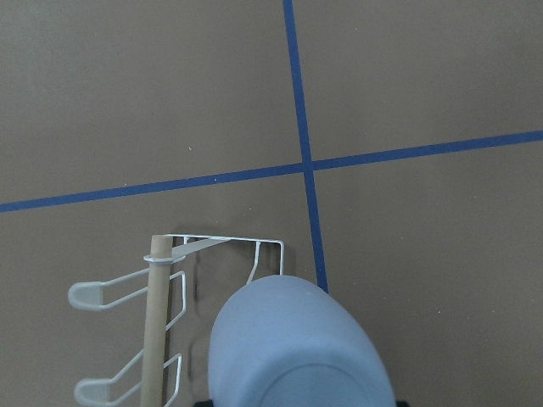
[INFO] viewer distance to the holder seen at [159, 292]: 253 mm.
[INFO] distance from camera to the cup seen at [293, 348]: 148 mm.
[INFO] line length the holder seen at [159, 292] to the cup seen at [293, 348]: 133 mm.
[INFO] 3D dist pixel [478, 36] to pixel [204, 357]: 436 mm.
